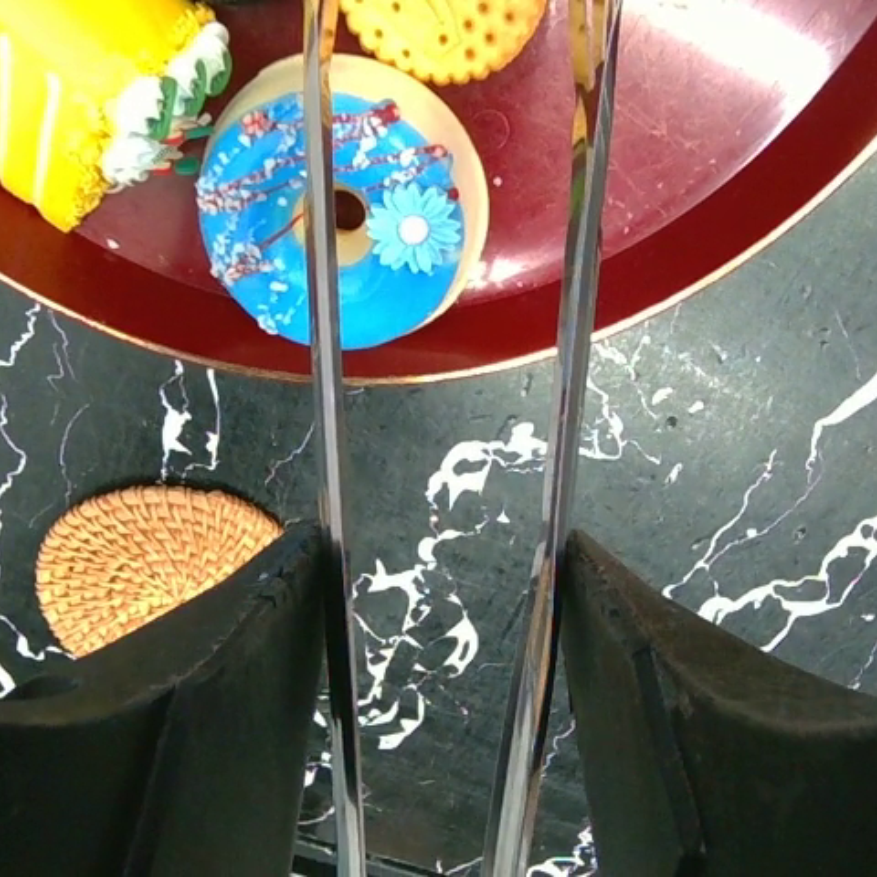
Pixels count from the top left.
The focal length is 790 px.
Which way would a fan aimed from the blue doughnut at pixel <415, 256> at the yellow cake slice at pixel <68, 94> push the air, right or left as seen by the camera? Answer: Left
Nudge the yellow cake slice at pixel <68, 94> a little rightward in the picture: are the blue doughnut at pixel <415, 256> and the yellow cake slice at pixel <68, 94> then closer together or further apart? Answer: Closer together
